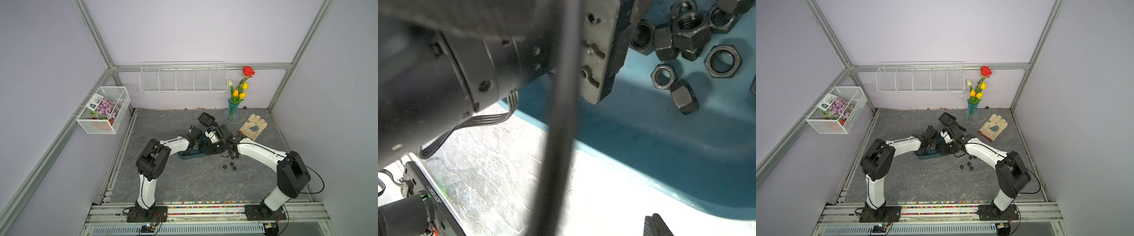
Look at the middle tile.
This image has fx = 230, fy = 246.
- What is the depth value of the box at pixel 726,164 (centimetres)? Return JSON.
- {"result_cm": 14.6}
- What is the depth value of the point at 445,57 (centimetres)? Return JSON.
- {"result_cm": 8.1}
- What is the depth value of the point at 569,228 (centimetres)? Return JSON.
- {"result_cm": 24.6}
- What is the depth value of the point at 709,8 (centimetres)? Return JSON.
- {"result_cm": 14.3}
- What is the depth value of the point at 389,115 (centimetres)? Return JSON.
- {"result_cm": 7.6}
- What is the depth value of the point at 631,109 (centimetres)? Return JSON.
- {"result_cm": 18.9}
